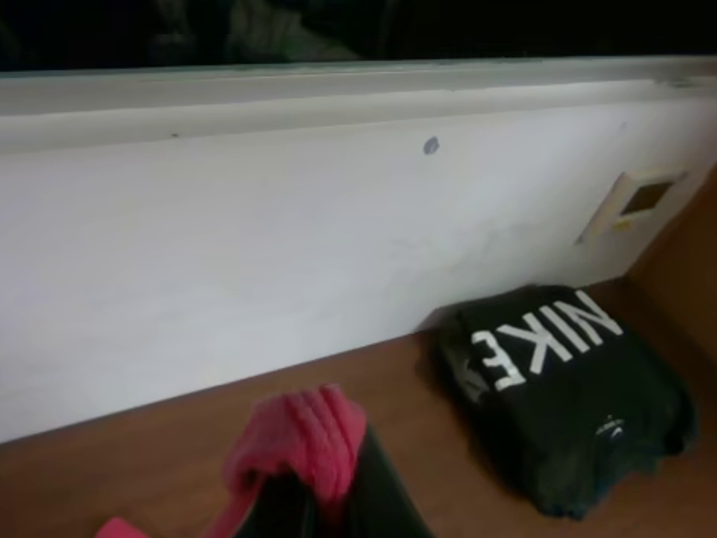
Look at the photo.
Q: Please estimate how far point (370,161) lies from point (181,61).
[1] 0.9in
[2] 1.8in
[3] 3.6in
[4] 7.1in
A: 4
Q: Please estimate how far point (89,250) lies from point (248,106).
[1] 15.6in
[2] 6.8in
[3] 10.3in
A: 2
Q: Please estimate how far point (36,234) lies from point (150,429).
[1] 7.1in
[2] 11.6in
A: 2
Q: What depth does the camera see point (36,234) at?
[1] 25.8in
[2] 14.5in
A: 2
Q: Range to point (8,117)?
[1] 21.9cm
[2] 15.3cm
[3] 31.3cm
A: 3
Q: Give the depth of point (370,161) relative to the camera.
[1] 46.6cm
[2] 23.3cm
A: 1
